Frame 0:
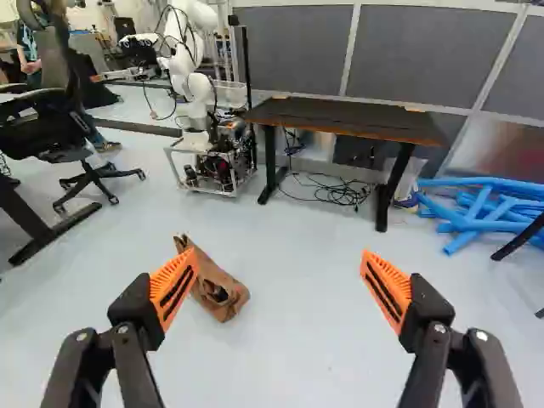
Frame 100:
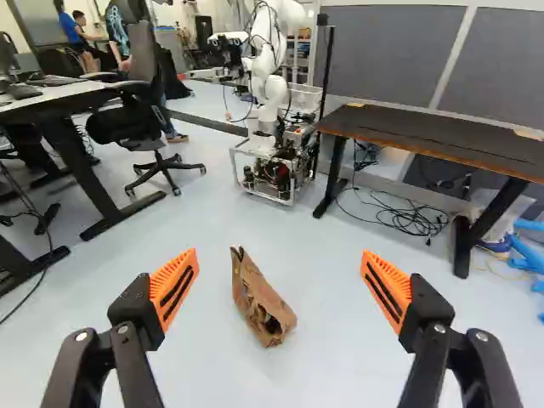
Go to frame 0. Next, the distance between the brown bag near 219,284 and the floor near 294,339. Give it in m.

0.43 meters

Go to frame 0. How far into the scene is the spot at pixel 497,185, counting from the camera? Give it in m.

1.40 meters

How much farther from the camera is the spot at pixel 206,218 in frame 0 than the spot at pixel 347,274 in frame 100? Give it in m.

0.32 meters

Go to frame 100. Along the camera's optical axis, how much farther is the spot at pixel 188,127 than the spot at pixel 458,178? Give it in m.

1.53 meters

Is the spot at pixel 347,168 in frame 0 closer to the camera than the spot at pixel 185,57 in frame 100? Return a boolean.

true

